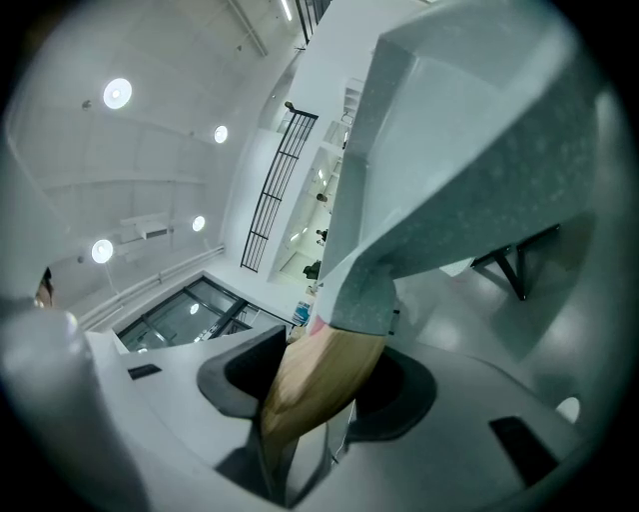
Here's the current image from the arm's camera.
What's the range from the camera to the spot at (x=261, y=139)?
1) 0.8 m
2) 0.4 m
3) 1.9 m
4) 4.1 m
Answer:
4) 4.1 m
Find the depth of the spot at (x=207, y=261).
1) 1.3 m
2) 4.7 m
3) 0.7 m
4) 2.5 m
Answer:
2) 4.7 m
Distance of the spot at (x=203, y=206) from the lens?
1) 8.2 m
2) 2.8 m
3) 5.7 m
4) 4.0 m
Answer:
4) 4.0 m
